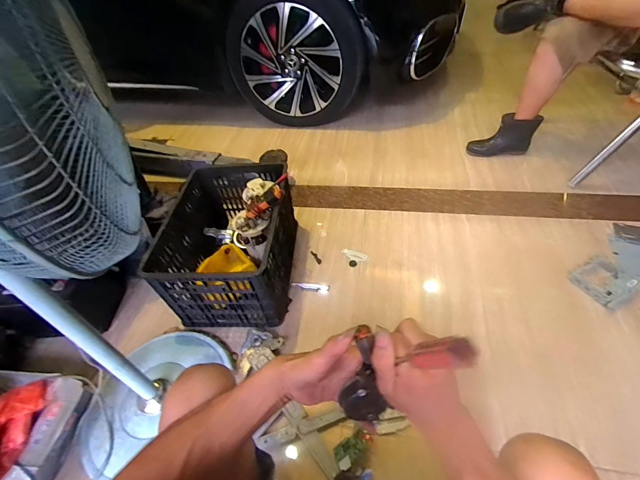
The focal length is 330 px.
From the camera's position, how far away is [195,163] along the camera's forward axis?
53.36 inches

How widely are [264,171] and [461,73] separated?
5.007 feet

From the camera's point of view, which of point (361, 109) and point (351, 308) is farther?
point (361, 109)

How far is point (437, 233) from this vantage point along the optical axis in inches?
44.48

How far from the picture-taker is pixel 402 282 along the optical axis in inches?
40.19

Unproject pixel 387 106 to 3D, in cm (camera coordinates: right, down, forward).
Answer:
(36.4, -71.8, 174.3)

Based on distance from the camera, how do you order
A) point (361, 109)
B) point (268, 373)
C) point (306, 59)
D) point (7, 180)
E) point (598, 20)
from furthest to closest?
1. point (361, 109)
2. point (306, 59)
3. point (598, 20)
4. point (268, 373)
5. point (7, 180)

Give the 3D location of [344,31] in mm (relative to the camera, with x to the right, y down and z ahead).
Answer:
(109, -912, 1420)

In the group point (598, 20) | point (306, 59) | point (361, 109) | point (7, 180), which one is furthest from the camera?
point (361, 109)

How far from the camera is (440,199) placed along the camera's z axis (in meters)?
1.261

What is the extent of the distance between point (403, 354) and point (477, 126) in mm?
1527

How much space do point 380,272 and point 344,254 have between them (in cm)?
13.8

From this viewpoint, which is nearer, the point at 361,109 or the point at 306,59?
the point at 306,59

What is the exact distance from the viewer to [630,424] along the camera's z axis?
28.32 inches

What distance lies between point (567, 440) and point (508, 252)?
0.544 m

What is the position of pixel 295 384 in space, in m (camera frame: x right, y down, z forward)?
(-0.028, 0.168, 0.378)

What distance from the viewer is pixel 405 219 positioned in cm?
119.8

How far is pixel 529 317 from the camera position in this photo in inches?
36.37

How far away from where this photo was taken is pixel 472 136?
147.1 cm

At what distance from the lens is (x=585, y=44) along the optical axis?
1.070 meters

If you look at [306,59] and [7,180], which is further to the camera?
[306,59]

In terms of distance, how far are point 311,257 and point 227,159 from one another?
2.167 ft

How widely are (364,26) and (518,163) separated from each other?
87.6 centimetres
